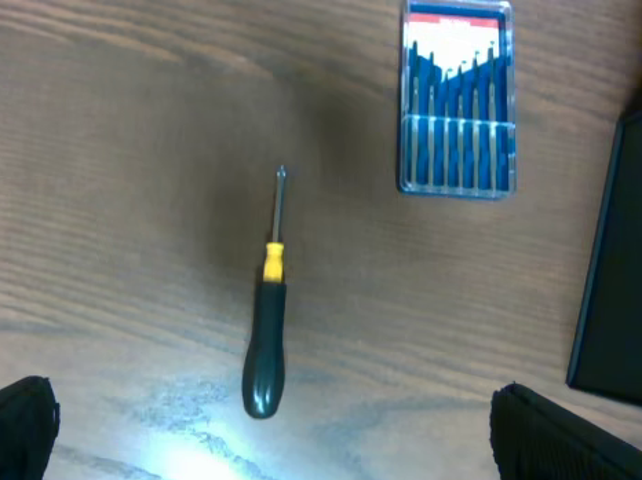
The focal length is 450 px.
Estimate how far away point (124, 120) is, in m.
0.287
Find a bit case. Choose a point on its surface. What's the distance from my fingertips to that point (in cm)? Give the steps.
Where the fingertips would meet: pixel (271, 406), depth: about 9.5 cm
Bit case: pixel (458, 156), depth: about 28.0 cm
Ahead = object depth - fingertip depth = 28.0 - 9.5 = 18.5 cm
Right of the fingertips: about 11.5 cm
Down from the fingertips: about -9.2 cm
Total distance = sqrt(ahead^2 + right^2 + down^2) = sqrt(18.5^2 + 11.5^2 + (-9.2)^2) = 23.6 cm
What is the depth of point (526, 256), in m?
0.280
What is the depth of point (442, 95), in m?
0.288
